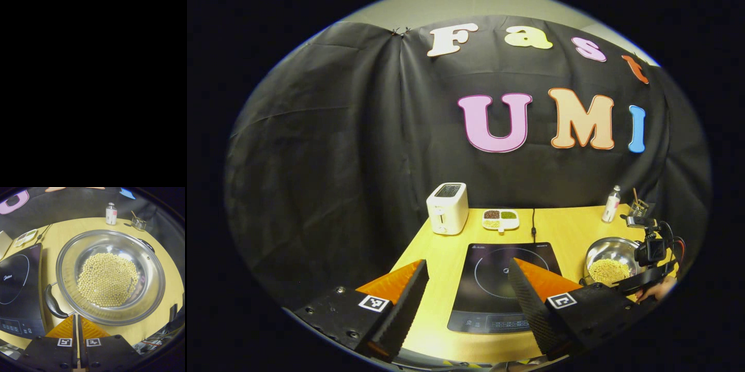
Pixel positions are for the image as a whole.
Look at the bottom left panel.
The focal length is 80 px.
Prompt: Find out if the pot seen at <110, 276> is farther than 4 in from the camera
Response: yep

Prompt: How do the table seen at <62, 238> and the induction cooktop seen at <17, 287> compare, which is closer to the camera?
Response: Looks like the induction cooktop.

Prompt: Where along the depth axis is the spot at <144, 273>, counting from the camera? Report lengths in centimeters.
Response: About 23.8 cm from the camera.

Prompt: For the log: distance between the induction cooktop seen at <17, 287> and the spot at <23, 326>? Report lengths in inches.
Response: ~5.1 in

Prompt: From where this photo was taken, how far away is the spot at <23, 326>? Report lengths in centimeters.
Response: Around 12.0 cm.

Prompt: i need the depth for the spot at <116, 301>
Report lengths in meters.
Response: It's about 0.211 m away.

